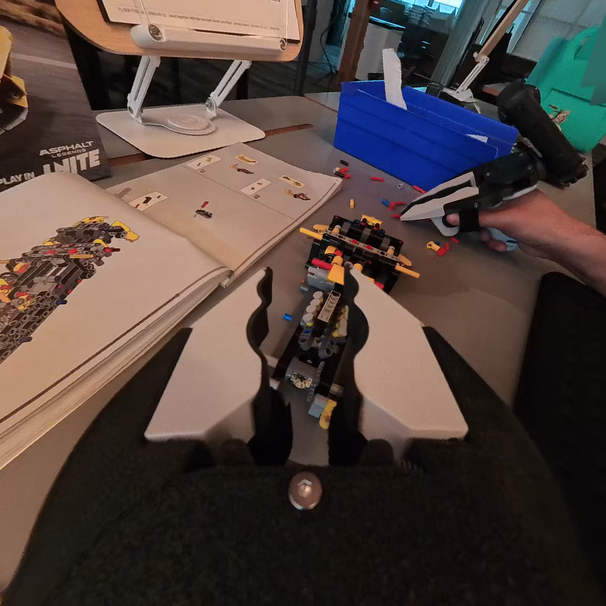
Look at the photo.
### Work out how far pixel column 478, row 431 is from the camera's viewpoint.
Somewhere near 6.3 centimetres.

### What's the front-to-back distance from pixel column 443, row 518 to pixel column 158, row 292, relative to the camera?
About 17.7 centimetres further away.

### Give the depth of pixel column 551, row 169 relative to the camera.
I'd estimate 29.6 centimetres.

### Estimate the extra distance from the camera to pixel column 237, row 87 compared with pixel column 101, row 436.
It's 203.1 centimetres deeper.

### how far away is pixel column 364, row 316 from the camera in this shot
Depth: 9.9 centimetres.

